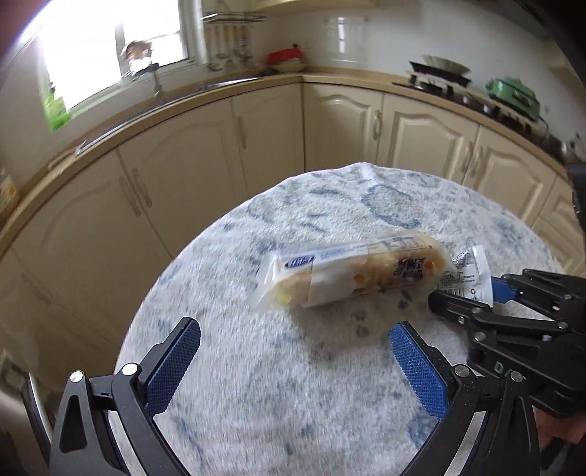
Prompt: How far does the camera sit from pixel [158, 270]?
Response: About 74.7 cm.

Prompt: How far does the camera sit from pixel [221, 96]?
Response: About 61.3 cm.

Prompt: How far does the camera sit from pixel [474, 307]?
Response: About 11.4 cm.

Prompt: How far does the camera sit from pixel [375, 439]?
Response: About 9.7 cm.

Prompt: How far does the camera sit from pixel [395, 437]?
Response: About 9.5 cm.

